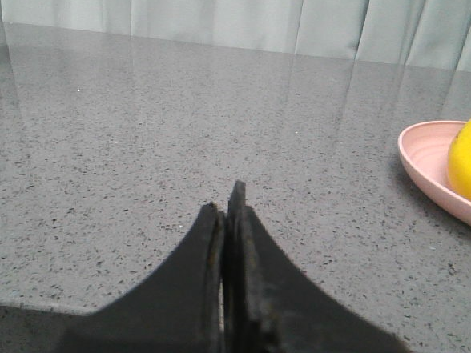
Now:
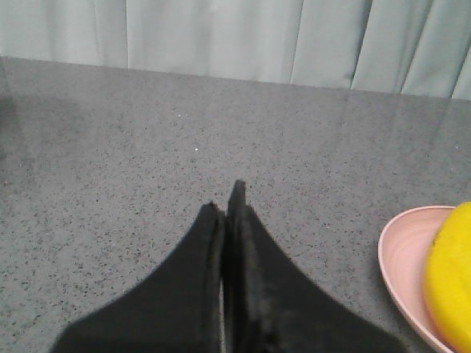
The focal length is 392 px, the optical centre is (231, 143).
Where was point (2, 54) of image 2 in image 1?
[5, 19]
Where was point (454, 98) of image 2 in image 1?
[459, 69]
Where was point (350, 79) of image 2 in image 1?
[354, 49]
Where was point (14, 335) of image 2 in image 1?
[3, 198]
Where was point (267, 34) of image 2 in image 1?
[272, 1]
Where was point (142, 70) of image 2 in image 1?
[145, 38]
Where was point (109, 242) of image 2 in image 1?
[110, 140]
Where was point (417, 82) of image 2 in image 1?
[422, 53]
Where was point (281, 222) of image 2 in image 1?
[292, 137]
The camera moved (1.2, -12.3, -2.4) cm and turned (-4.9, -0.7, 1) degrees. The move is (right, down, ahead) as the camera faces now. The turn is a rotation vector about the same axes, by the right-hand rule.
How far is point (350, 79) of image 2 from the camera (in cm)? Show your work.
In image 1: (354, 49)
Lens distortion: small
Without the rotation = (354, 49) rotated by (4.9, 0.7, -1) degrees = (360, 10)
Parallax in y = 10 - 79 = -69 px
Pixels from centre = 10 - 143 = -133 px
Depth = (focal length * move down - pixels from centre * move ahead) / parallax = (392 * (-12.3) - (-133) * (-2.4)) / (-69) = (-4821.6 - 319.2) / (-69) = -5140.8 / (-69) = 74.5 cm
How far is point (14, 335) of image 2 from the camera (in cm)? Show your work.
In image 1: (3, 198)
Lens distortion: small
Without the rotation = (3, 198) rotated by (4.9, 0.7, -1) degrees = (12, 168)
Parallax in y = 168 - 335 = -167 px
Pixels from centre = 168 - 143 = 25 px
Depth = (focal length * move down - pixels from centre * move ahead) / parallax = (392 * (-12.3) - 25 * (-2.4)) / (-167) = (-4821.6 - (-60)) / (-167) = -4761.6 / (-167) = 28.5 cm
